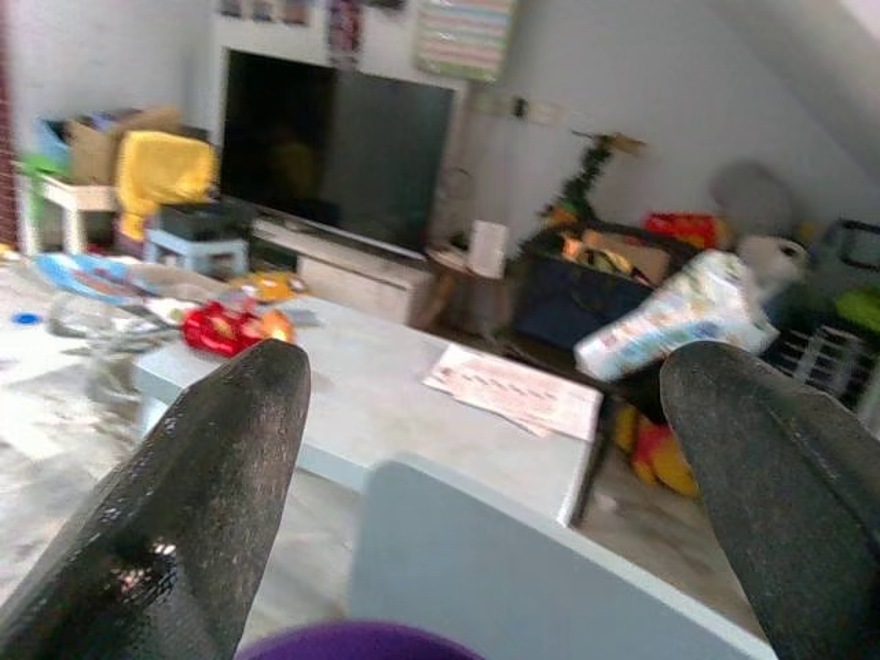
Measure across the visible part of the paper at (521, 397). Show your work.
Real size ≈ 31.6 cm
Opposite edges: (433, 368), (594, 422)
Apparent size = √((594 − 433)² + (422 − 368)²) = 170 px
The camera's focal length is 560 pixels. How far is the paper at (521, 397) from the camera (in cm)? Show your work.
Distance = focal length × real size ÷ apparent size = 560 × 31.6 ÷ 170 = 104.1 cm
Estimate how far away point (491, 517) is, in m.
0.468
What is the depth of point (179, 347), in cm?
97.5
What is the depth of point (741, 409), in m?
0.080
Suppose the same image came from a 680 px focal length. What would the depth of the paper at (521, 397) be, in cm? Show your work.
Distance = focal length × real size ÷ apparent size = 680 × 31.6 ÷ 170 = 126.4 cm
